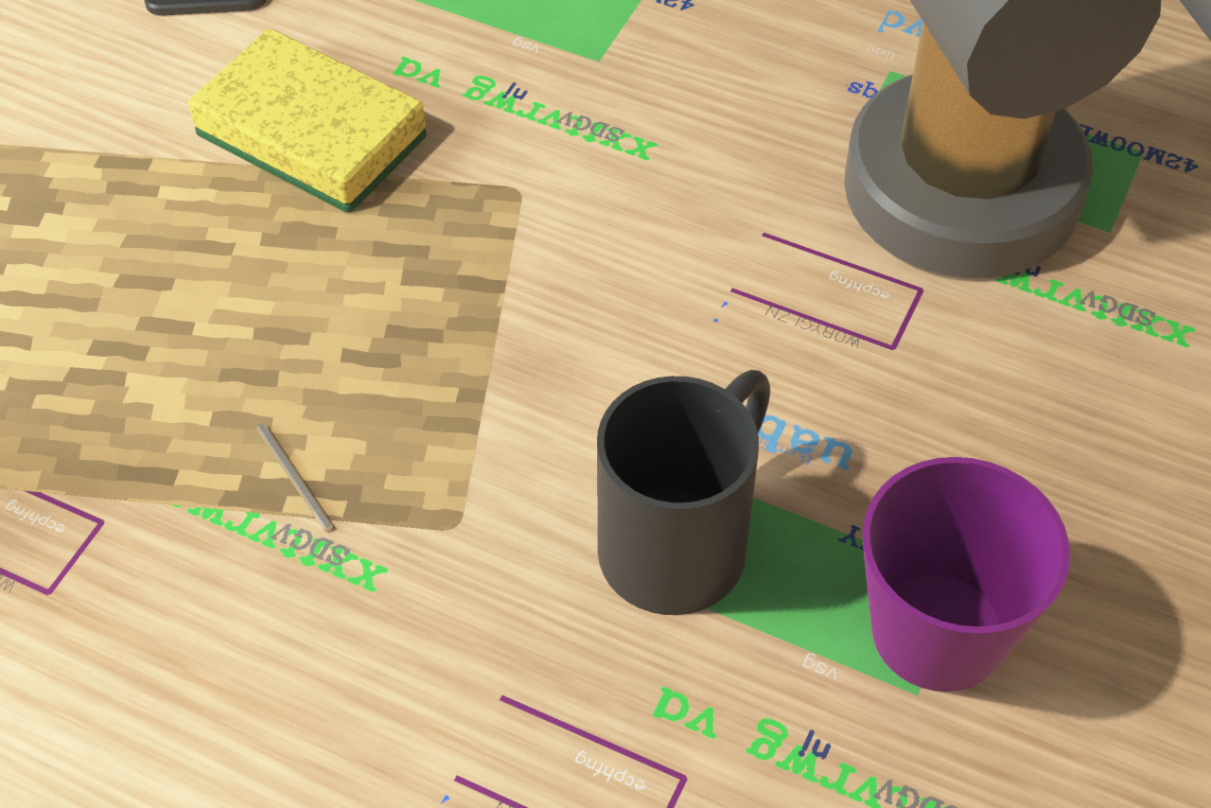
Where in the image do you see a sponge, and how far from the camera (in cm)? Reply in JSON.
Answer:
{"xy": [308, 119], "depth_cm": 96.0}

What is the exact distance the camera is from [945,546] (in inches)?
31.83

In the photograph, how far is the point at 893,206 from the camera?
0.914m

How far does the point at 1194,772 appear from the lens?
30.32 inches

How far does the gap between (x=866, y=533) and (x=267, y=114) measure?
0.413m

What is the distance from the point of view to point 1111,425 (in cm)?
87.6

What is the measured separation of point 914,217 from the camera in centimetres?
90.9

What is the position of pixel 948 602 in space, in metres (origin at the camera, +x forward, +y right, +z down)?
(0.814, 0.154, 0.089)

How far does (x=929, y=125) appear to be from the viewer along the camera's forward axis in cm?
89.5

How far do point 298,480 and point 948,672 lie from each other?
312 mm

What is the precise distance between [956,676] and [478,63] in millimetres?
455

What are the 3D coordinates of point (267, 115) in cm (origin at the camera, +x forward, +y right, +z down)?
(96.2, -18.0, -15.3)

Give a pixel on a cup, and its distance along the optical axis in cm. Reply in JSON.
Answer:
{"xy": [958, 569], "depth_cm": 81.6}

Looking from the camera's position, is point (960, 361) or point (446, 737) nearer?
point (446, 737)

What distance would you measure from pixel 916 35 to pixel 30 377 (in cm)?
52.2

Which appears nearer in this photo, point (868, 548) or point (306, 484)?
point (868, 548)

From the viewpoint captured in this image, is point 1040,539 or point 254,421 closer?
point 1040,539

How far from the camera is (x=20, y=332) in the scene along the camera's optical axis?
2.984ft

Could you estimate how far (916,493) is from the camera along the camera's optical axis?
78.0 cm
